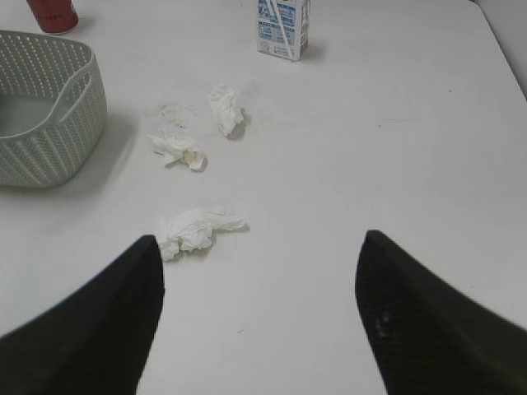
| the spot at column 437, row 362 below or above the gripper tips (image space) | Below |
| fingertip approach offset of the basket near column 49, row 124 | 24.3 cm |
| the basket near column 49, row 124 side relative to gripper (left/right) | Left |
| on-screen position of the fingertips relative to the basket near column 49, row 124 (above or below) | Below |
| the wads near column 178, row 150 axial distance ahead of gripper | 31.1 cm |
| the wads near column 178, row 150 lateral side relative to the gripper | Left |
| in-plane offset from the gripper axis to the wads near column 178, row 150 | Left: 8.3 cm, then down: 7.4 cm |
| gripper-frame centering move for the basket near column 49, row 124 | Left: 17.7 cm, then down: 2.6 cm |
